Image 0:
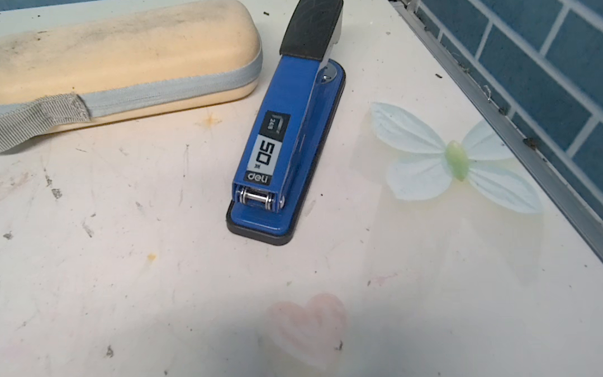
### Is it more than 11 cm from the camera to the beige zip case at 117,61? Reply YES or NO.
YES

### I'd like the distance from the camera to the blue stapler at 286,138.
19.7 cm

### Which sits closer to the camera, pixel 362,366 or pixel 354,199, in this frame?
Pixel 362,366

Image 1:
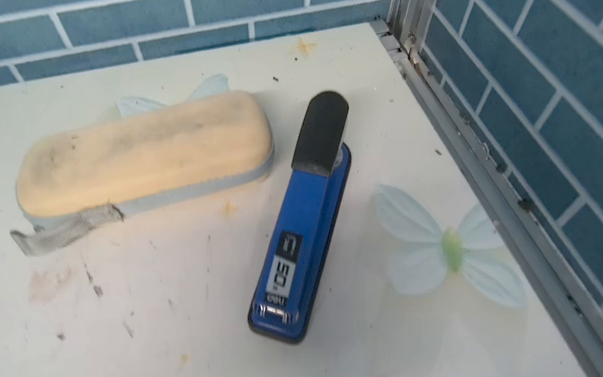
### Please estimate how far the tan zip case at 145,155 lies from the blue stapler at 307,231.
12.5 cm

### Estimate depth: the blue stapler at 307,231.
23.2 cm

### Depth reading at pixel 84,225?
25.0 cm

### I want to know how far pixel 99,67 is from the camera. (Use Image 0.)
21.8 cm

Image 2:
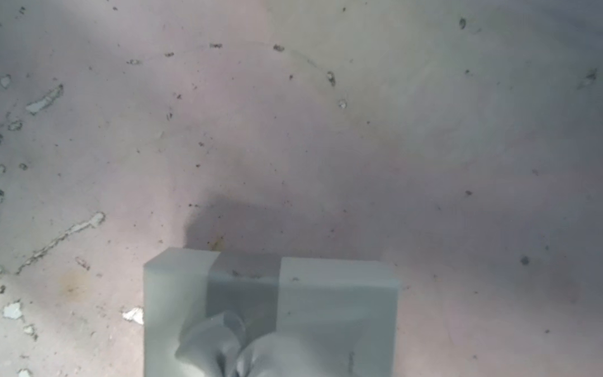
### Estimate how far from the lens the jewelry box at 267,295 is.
10.5 cm

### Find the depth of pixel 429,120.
14.2 cm

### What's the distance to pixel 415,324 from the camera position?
14.5 cm

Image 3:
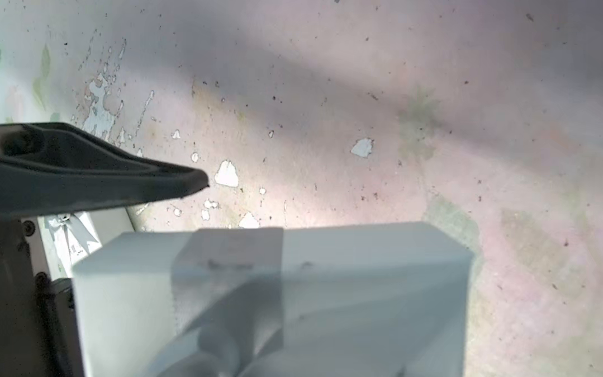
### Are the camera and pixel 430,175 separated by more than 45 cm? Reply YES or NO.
NO

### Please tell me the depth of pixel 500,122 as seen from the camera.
18.1 cm

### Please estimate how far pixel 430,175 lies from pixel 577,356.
9.9 cm

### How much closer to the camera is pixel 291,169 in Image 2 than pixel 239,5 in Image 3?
9.6 cm

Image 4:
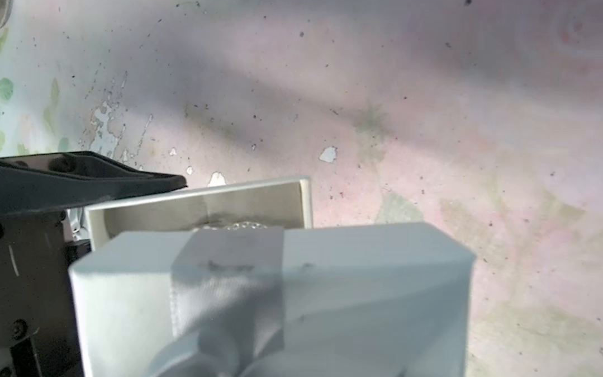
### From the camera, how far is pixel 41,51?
39.0 cm

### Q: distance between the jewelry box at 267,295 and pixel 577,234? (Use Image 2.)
11.7 cm

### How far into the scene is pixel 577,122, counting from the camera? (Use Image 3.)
16.9 cm

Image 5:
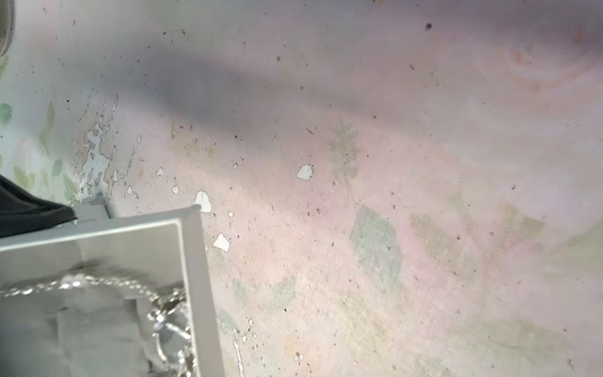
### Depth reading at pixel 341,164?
24.5 cm

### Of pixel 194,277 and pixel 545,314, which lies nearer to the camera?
Pixel 194,277

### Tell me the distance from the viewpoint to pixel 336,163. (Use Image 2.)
14.1 cm

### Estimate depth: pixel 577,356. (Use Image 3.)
18.2 cm

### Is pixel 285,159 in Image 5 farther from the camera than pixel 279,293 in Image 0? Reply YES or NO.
YES

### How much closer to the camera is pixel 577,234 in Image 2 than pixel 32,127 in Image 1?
18.6 cm

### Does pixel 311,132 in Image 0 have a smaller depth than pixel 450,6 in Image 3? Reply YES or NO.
NO

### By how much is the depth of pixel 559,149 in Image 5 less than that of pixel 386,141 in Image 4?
4.0 cm

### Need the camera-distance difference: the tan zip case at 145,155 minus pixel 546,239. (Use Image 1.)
-7.3 cm

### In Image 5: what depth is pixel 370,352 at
24.8 cm

